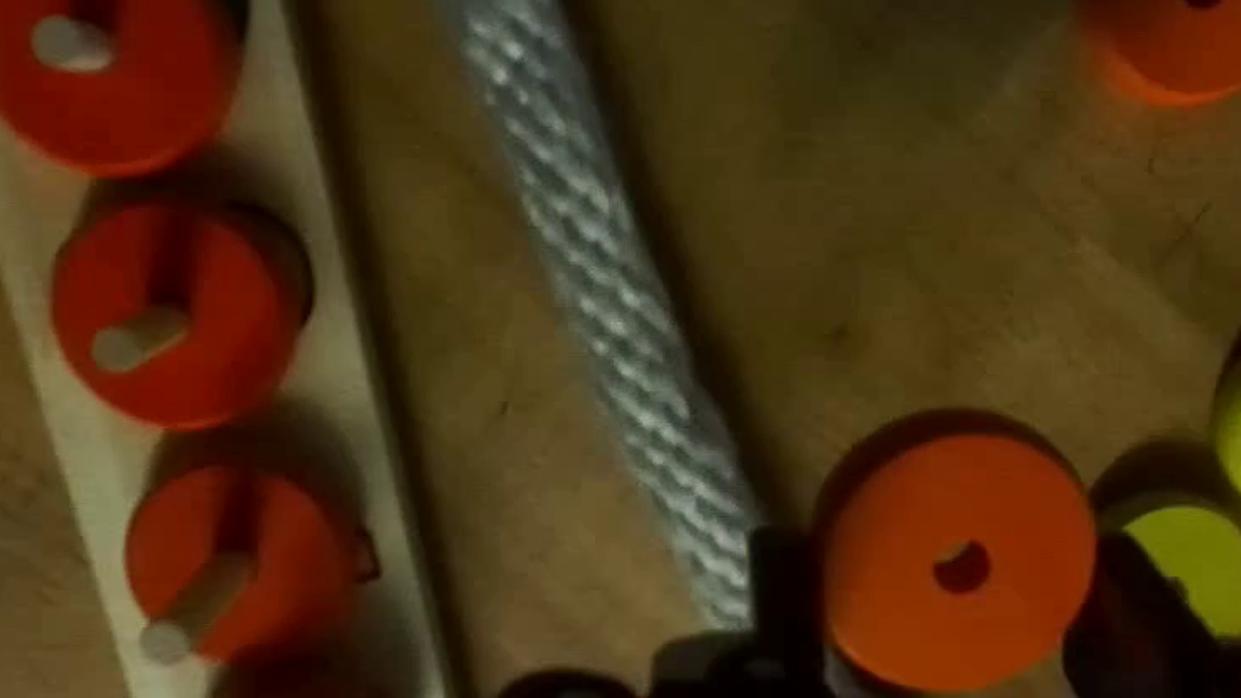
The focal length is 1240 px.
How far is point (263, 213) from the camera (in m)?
0.197
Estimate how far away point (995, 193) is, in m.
0.219
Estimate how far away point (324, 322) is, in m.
0.202
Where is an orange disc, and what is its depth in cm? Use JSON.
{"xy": [960, 540], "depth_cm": 15.4}
